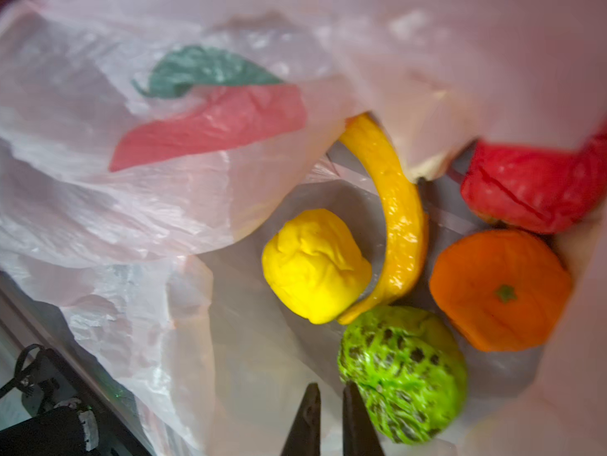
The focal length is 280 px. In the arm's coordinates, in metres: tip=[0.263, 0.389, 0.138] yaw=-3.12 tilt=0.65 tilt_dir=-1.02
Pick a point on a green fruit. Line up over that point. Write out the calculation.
Green fruit: pixel (402, 360)
Spot straight below the gripper: (365, 349)
Gap right in the picture ≈ 0.020 m
Gap up in the picture ≈ -0.002 m
Picture right, in the arm's axes = (cos(yaw), sin(yaw)) = (cos(-3.12), sin(-3.12)) = (-1.000, -0.022)
Picture up, in the arm's axes = (-sin(yaw), cos(yaw)) = (0.022, -1.000)
Move = gap right * picture right + gap up * picture up = 0.020 * (-1.000, -0.022) + (-0.002) * (0.022, -1.000) = (-0.020, 0.002) m
Goal = tip + move = (0.263, 0.389) + (-0.020, 0.002) = (0.243, 0.391) m
Length of the move = sqrt((-0.020)^2 + 0.002^2) = 0.02010 m
Already lined up (within 0.02 m)? 0.02010 >= 0.02, so no
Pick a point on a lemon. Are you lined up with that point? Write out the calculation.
Lemon: pixel (316, 268)
Spot straight below the gripper: (365, 349)
Gap right in the picture ≈ -0.027 m
Gap up in the picture ≈ 0.042 m
Picture right, in the arm's axes = (cos(yaw), sin(yaw)) = (cos(-3.12), sin(-3.12)) = (-1.000, -0.022)
Picture up, in the arm's axes = (-sin(yaw), cos(yaw)) = (0.022, -1.000)
Move = gap right * picture right + gap up * picture up = -0.027 * (-1.000, -0.022) + 0.042 * (0.022, -1.000) = (0.028, -0.041) m
Goal = tip + move = (0.263, 0.389) + (0.028, -0.041) = (0.291, 0.348) m
Length of the move = sqrt(0.028^2 + (-0.041)^2) = 0.050 m
Lined up (within 0.02 m)? 0.050 >= 0.02, so no
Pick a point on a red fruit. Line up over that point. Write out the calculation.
Red fruit: pixel (535, 189)
Spot straight below the gripper: (365, 349)
Gap right in the picture ≈ 0.082 m
Gap up in the picture ≈ 0.076 m
Picture right, in the arm's axes = (cos(yaw), sin(yaw)) = (cos(-3.12), sin(-3.12)) = (-1.000, -0.022)
Picture up, in the arm's axes = (-sin(yaw), cos(yaw)) = (0.022, -1.000)
Move = gap right * picture right + gap up * picture up = 0.082 * (-1.000, -0.022) + 0.076 * (0.022, -1.000) = (-0.080, -0.078) m
Goal = tip + move = (0.263, 0.389) + (-0.080, -0.078) = (0.183, 0.311) m
Length of the move = sqrt((-0.080)^2 + (-0.078)^2) = 0.112 m
Already lined up (within 0.02 m)? 0.112 >= 0.02, so no
